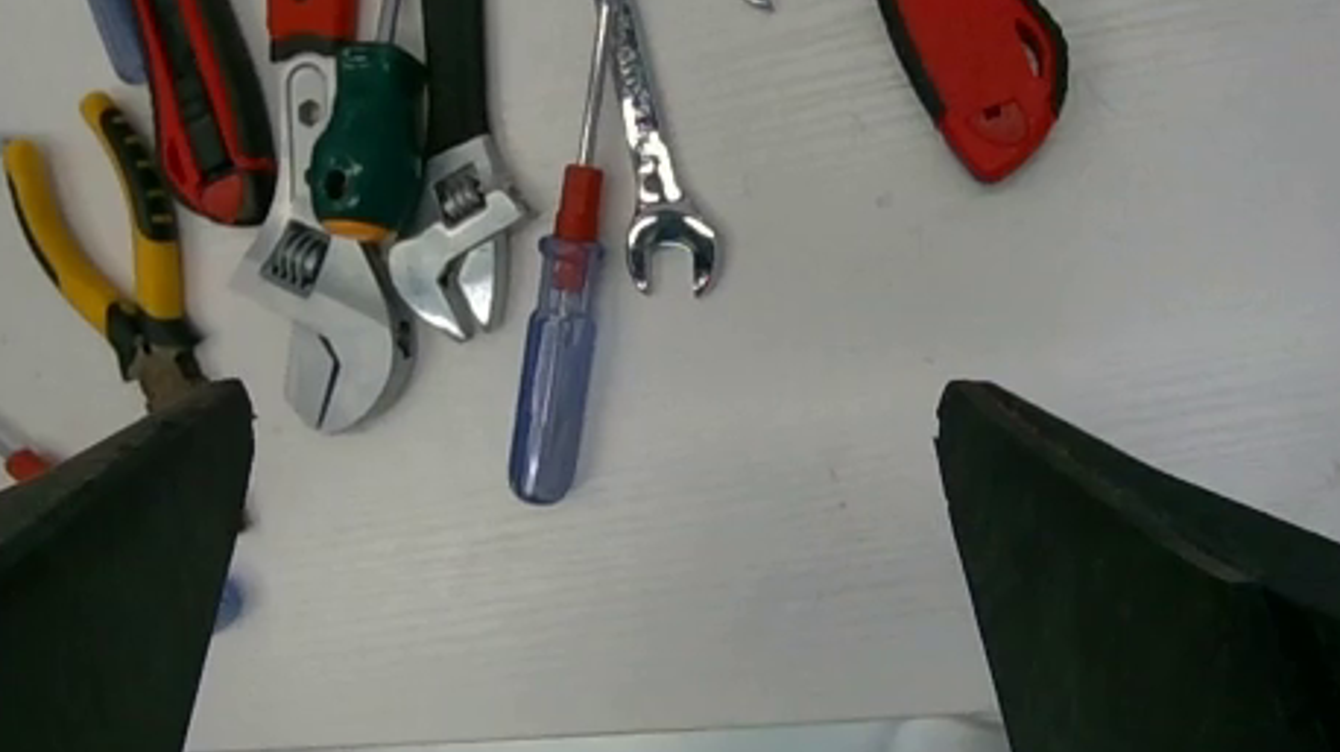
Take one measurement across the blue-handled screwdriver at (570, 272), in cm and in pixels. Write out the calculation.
Real span ≈ 15.0 cm
Opposite edges: (536, 501), (610, 9)
Span in pixels = sqrt((610 - 536)^2 + (501 - 9)^2) = 498 px
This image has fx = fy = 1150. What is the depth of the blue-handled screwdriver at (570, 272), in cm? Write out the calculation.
Depth = focal length * real span / span in pixels = 1150 * 15.0 / 498 = 34.6 cm
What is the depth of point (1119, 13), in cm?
30.5
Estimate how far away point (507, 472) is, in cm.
36.3
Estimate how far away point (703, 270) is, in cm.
33.8
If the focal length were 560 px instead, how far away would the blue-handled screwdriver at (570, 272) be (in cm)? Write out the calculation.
Depth = focal length * real span / span in pixels = 560 * 15.0 / 498 = 16.9 cm
